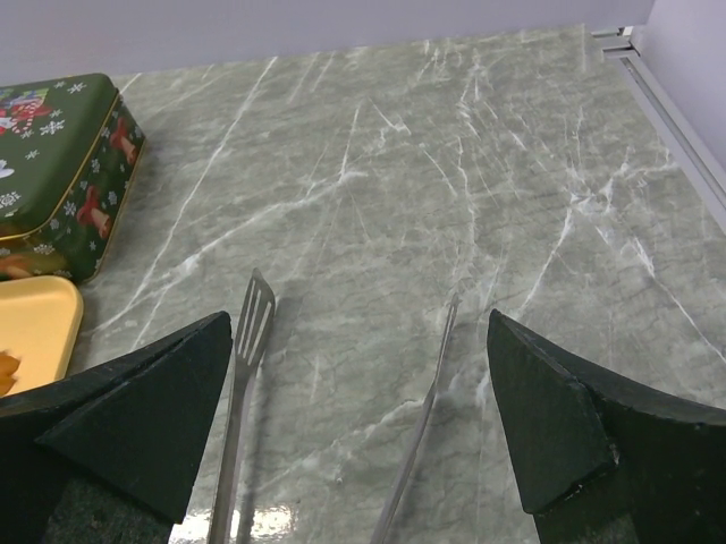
- How far does the camera sit from the tin at x=57, y=159? Reply in plain English.
- Its depth is about 0.295 meters.
- How far is the rail at x=659, y=104 beyond where the jaws currently end, along the gripper axis? Reply in plain English.
- 0.285 meters from the fingertips.
- Please say if the tin at x=57, y=159 is on the left or right of the tool. Reply in plain English.
- The answer is left.
- sideways move needed to align with the rail at x=659, y=104? Reply in plain English.
- 0.260 meters right to line up with the rail at x=659, y=104.
